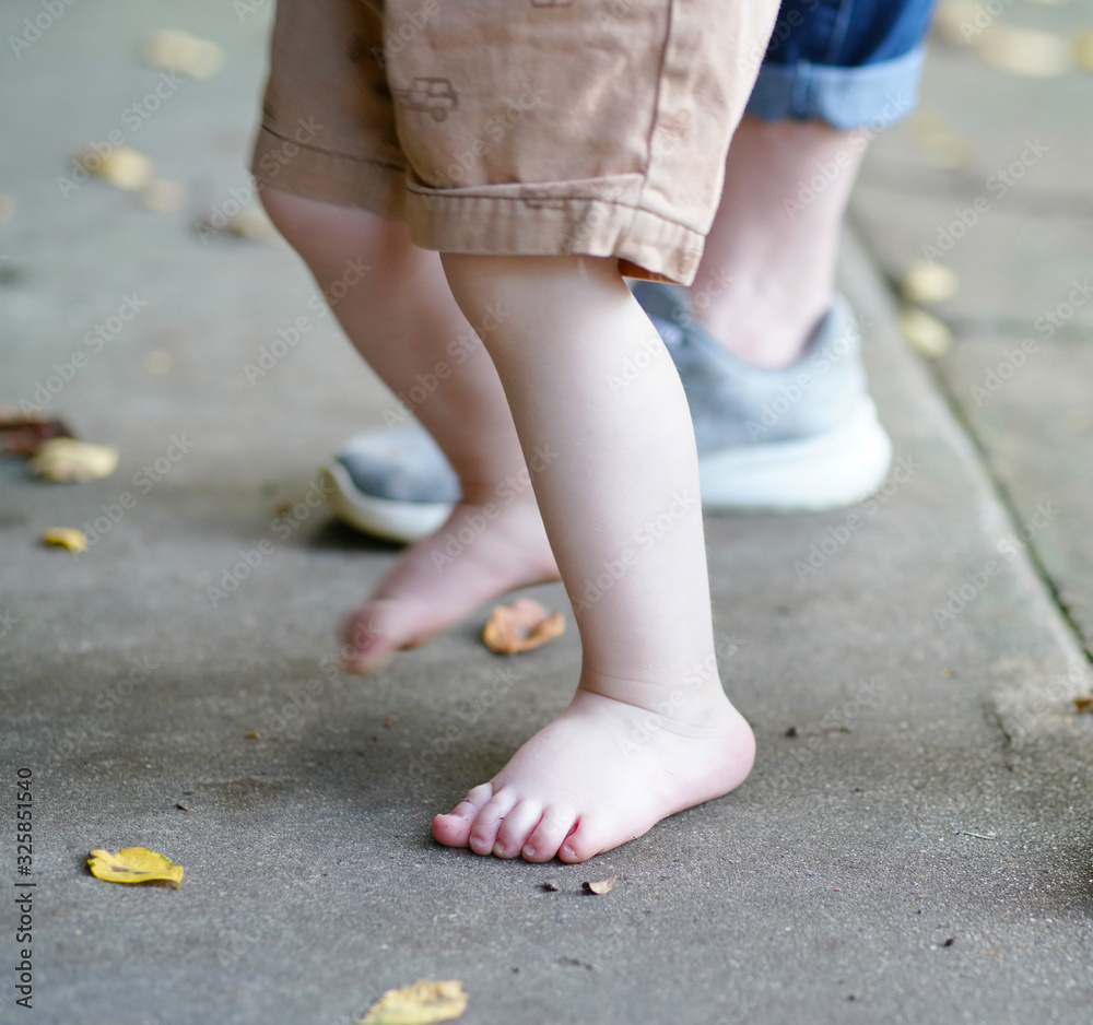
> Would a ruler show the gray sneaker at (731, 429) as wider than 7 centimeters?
Yes.
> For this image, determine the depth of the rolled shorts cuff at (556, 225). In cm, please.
I'd estimate 61.2 centimeters.
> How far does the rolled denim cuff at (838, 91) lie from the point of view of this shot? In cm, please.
Depth: 84.9 centimeters.
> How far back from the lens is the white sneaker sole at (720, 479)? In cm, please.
The white sneaker sole at (720, 479) sits about 90.9 centimeters away.
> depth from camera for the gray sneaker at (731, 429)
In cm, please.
Somewhere near 90.2 centimeters.
